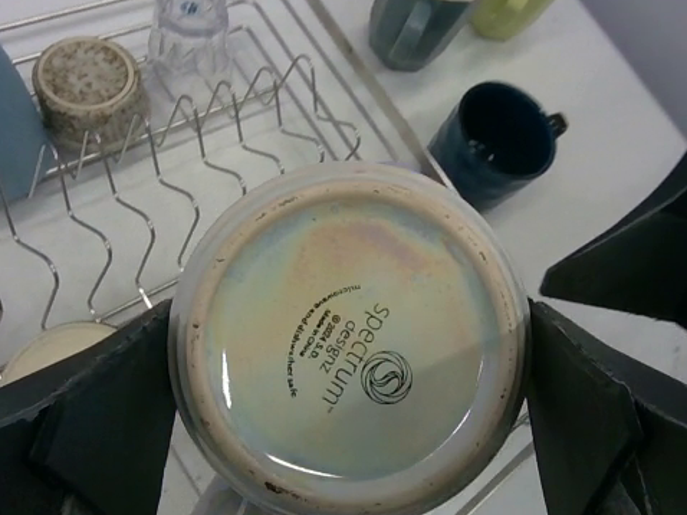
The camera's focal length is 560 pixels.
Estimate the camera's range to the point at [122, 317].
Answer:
0.394 metres
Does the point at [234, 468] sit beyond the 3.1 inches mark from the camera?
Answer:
yes
